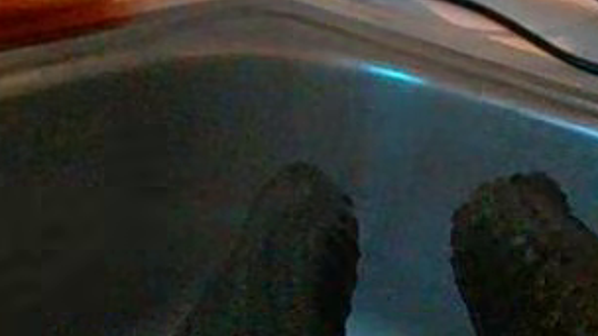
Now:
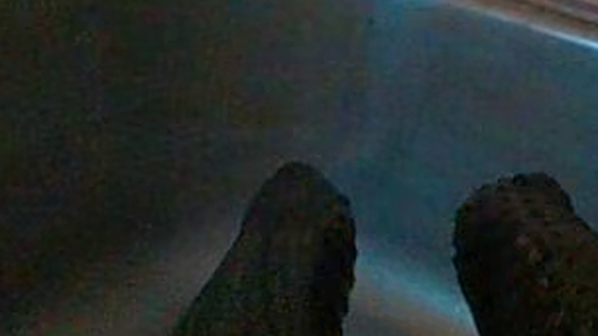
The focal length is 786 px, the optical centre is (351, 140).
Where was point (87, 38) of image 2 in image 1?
[95, 128]
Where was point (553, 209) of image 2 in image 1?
on the gripper
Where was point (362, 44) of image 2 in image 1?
[359, 127]
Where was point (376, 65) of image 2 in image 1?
[372, 148]
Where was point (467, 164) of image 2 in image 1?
hidden
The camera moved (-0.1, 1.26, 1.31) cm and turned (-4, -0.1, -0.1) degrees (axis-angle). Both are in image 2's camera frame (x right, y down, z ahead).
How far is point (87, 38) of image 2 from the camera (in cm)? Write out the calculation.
In image 1: (95, 128)
Lens distortion: small
Without the rotation = (95, 128) rotated by (4, 0.1, 0.1) degrees = (96, 73)
Shift in y = 73 - 38 = 35 px
Pixels from centre = 73 - 140 = -67 px
Depth = (focal length * move down - pixels from centre * move ahead) / shift = (786 * 1.26 - (-67) * 1.31) / 35 = (990.36 - (-87.77)) / 35 = 1078.13 / 35 = 30.8 cm
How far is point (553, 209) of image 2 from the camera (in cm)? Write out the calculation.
In image 1: it moves with the camera, so can't triangulate
Estimated depth ~ 8.8 cm
